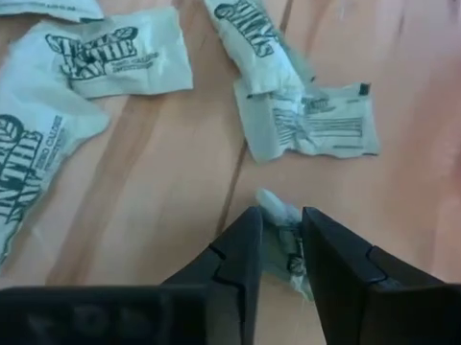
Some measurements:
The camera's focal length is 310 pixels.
Q: How far are the gripper fingertips from the Stevia sachets at 121,53, in m? Digits only.
A: 0.081
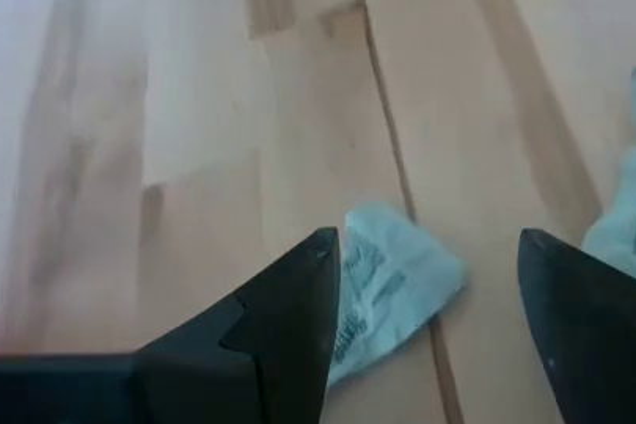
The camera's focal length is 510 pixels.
Q: How far are the gripper fingertips from the sachet at 412,275, in m? Digits only.
A: 0.010
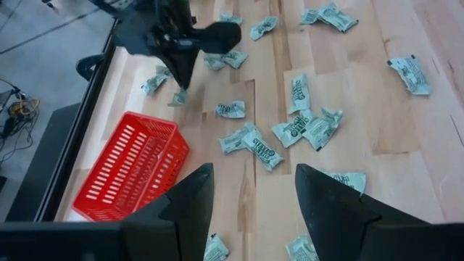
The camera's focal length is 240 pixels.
Q: How far are the gripper fingertips from the basket at 127,174, in m? Digits only.
A: 0.314
